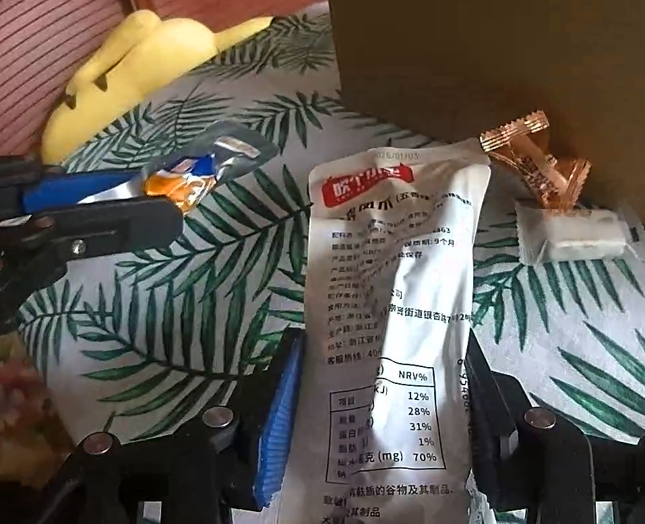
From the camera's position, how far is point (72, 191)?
0.451 feet

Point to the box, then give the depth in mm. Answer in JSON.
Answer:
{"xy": [590, 82], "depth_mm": 135}

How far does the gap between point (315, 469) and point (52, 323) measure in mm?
178

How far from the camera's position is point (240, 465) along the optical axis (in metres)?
0.073

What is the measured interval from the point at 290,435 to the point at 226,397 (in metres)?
0.067

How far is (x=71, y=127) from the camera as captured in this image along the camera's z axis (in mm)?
539

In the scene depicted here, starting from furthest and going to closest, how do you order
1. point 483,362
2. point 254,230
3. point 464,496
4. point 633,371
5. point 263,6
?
point 263,6
point 254,230
point 633,371
point 483,362
point 464,496

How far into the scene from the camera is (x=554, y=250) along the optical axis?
0.158m

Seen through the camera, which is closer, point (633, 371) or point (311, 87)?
point (633, 371)

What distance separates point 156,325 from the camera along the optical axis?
18.1 cm

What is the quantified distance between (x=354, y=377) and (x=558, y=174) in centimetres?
13.4

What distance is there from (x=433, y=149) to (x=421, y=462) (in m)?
0.118

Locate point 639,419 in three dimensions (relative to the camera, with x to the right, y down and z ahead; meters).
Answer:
(0.115, 0.063, 0.113)

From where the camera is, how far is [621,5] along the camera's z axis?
10.1 cm

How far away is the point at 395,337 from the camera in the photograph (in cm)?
9.4

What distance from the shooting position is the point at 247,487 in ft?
0.225

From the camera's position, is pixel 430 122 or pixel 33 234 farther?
pixel 430 122

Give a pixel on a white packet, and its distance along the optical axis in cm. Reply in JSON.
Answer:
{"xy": [398, 324], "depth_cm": 9.6}

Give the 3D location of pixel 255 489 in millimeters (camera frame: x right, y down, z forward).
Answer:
(-14, 43, 69)
